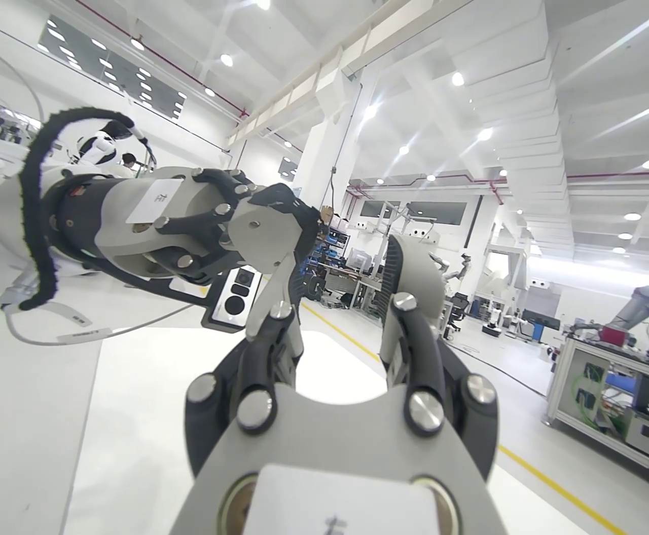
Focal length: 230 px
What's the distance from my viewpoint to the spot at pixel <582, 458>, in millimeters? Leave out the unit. 1873
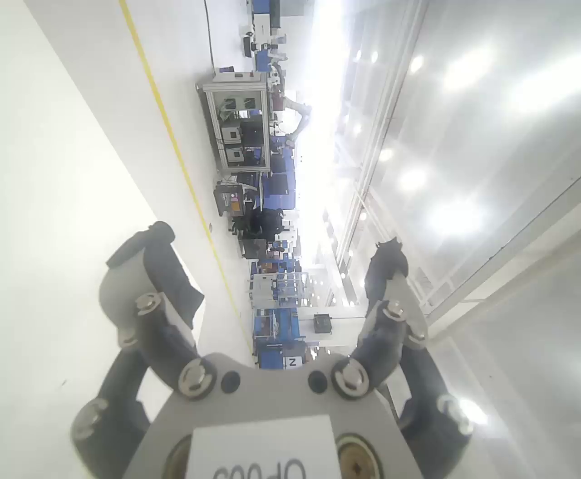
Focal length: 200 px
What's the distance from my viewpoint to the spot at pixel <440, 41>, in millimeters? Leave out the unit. 3536
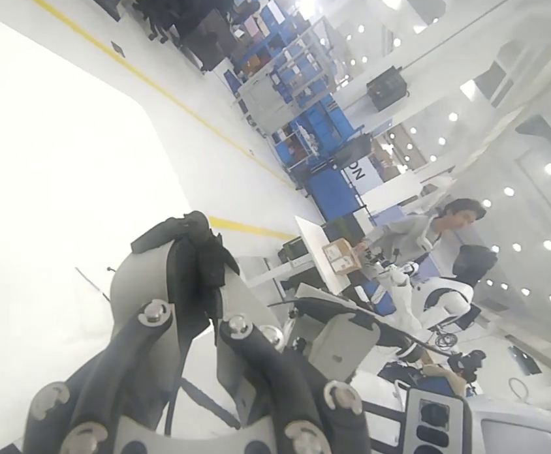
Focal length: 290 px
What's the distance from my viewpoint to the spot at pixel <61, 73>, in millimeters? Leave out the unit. 473
